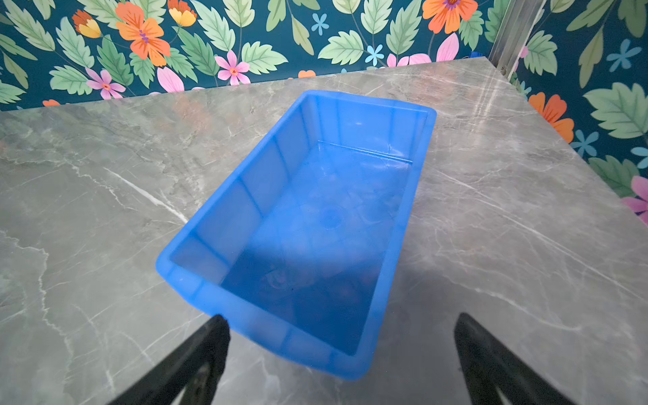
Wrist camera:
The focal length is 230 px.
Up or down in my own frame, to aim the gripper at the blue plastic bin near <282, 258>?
down

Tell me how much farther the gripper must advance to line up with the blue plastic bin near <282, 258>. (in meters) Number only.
0.088

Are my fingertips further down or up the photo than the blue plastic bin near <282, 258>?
down

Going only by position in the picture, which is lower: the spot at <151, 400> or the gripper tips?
the spot at <151, 400>

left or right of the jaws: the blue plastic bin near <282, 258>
left

